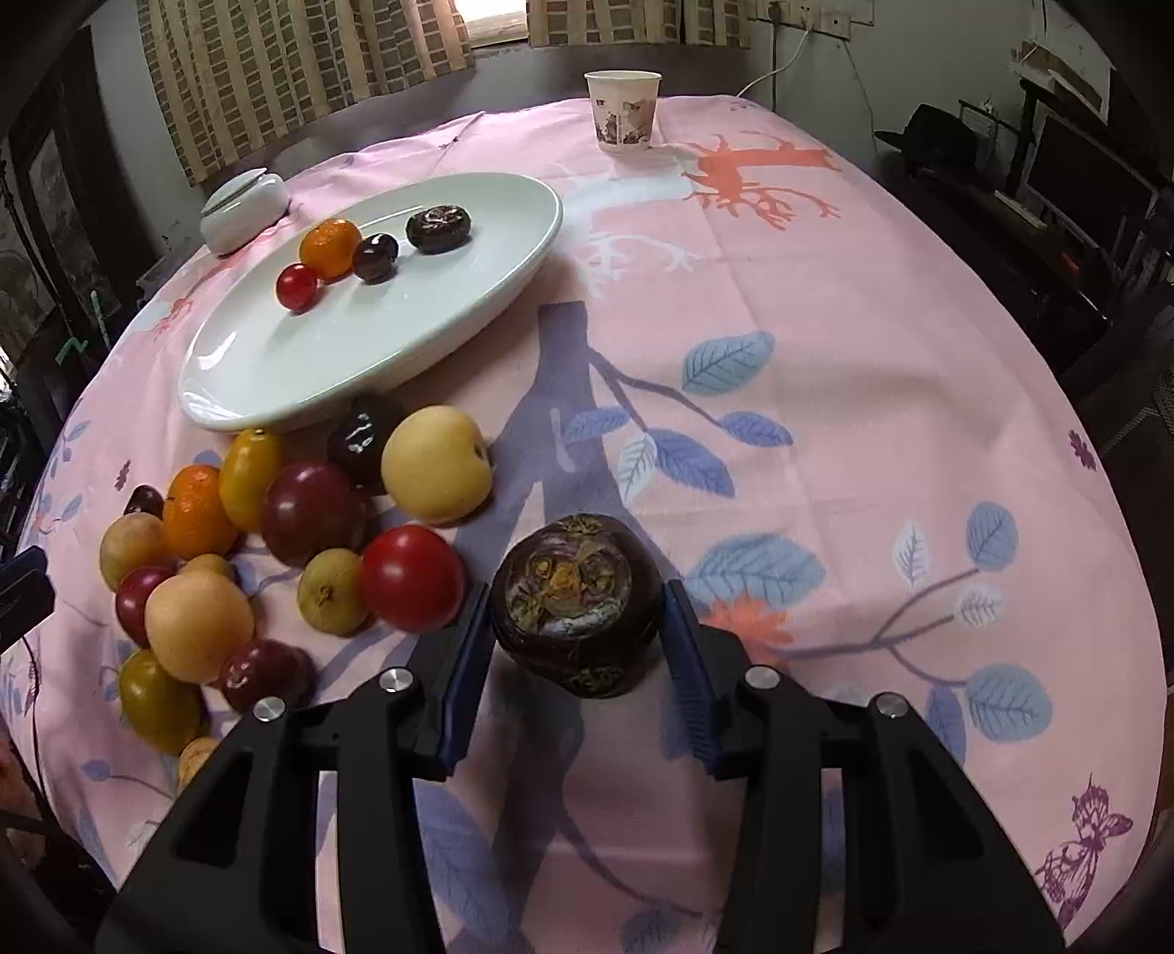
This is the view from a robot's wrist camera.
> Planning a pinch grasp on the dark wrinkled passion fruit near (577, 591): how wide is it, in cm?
Approximately 4.2 cm
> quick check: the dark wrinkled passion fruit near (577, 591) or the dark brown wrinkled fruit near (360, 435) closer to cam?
The dark wrinkled passion fruit
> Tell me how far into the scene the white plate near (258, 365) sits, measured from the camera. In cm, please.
Approximately 21.9 cm
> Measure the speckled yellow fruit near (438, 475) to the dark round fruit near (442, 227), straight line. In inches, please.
Approximately 7.7 in
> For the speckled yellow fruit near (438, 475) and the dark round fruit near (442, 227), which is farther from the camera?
The dark round fruit
